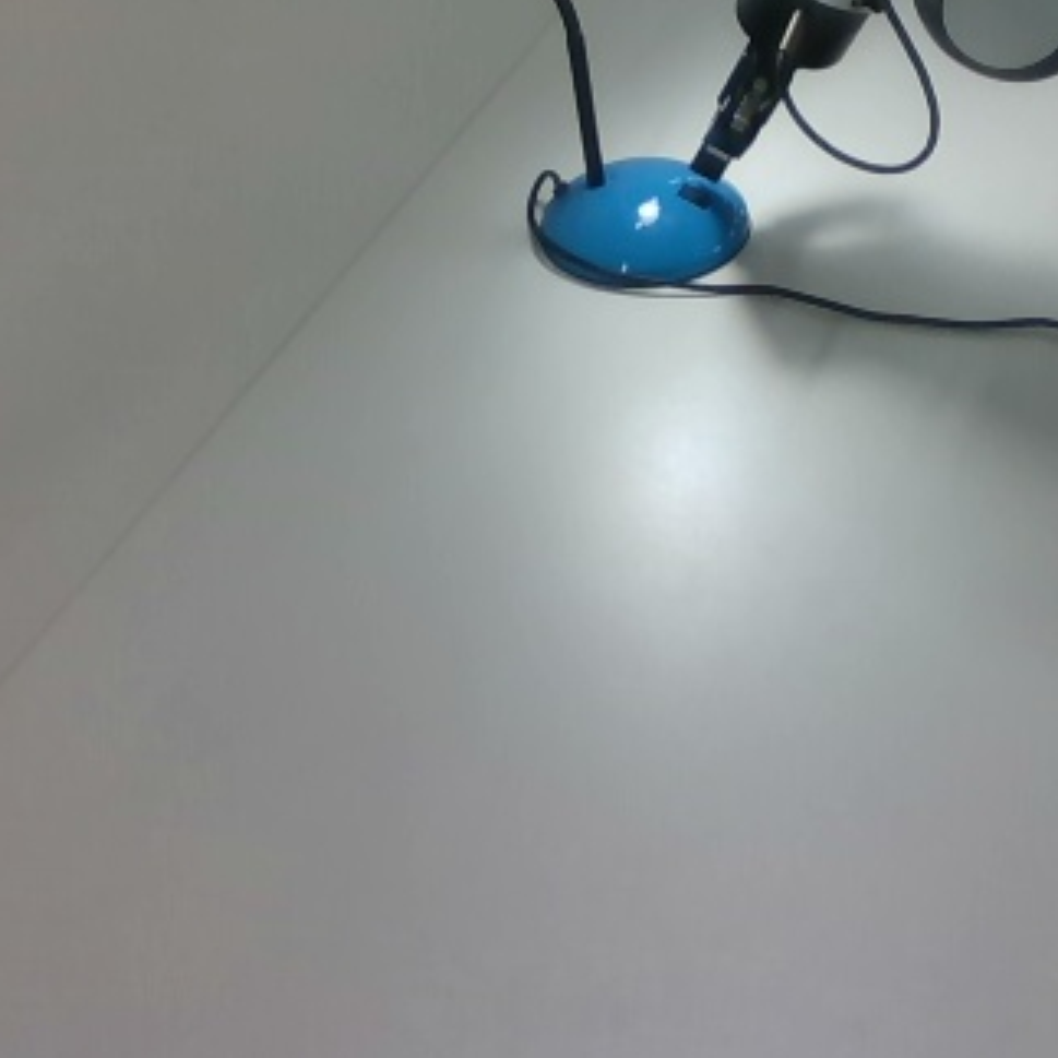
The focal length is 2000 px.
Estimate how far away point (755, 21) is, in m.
1.175
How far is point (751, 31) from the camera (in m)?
1.179
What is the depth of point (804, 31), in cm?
116.3
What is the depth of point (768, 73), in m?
1.188
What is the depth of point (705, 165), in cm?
128.2
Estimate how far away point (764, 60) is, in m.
1.183
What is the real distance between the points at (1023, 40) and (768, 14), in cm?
19.8
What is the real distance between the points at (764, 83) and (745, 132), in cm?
3.2
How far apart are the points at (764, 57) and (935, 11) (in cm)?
17.0
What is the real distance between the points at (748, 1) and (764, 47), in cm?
2.9
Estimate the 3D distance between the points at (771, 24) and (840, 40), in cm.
4.3
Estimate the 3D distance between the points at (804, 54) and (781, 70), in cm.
1.8
